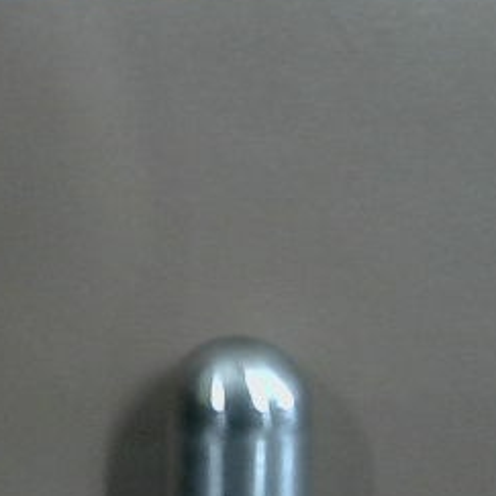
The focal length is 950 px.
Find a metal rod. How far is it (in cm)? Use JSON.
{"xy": [243, 413], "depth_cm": 15.3}
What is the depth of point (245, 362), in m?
0.156
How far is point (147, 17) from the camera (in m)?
0.169
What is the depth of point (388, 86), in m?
0.169
